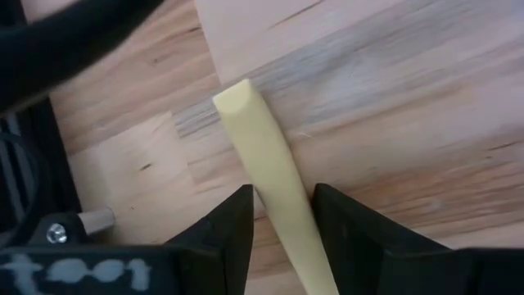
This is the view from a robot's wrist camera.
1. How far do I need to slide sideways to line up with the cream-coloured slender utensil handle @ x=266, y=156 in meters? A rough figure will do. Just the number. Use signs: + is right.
-0.01
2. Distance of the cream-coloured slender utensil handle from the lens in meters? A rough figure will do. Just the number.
0.11
